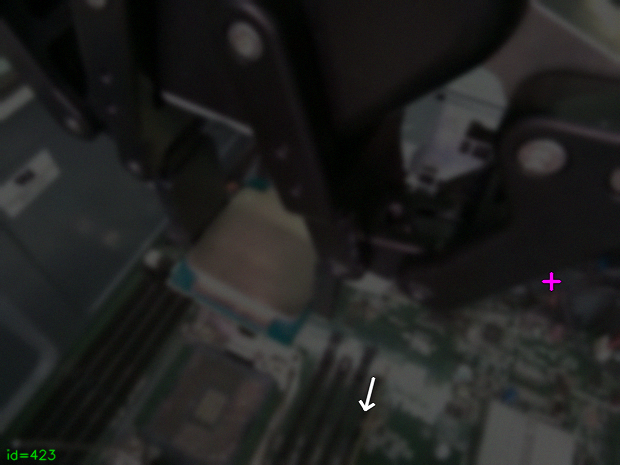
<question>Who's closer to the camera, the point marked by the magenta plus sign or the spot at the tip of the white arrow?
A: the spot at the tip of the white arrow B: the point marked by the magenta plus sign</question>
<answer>A: the spot at the tip of the white arrow</answer>
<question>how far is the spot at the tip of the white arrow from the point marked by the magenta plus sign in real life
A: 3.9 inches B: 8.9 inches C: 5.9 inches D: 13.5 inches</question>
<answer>C: 5.9 inches</answer>
